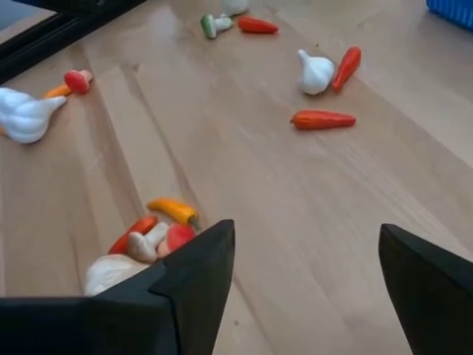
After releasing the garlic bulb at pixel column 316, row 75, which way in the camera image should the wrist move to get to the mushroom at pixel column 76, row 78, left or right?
Left.
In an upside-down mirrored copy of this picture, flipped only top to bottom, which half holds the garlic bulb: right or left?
Right.
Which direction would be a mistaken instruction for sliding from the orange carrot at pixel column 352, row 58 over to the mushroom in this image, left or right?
Right.
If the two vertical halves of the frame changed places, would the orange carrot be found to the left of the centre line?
Yes.
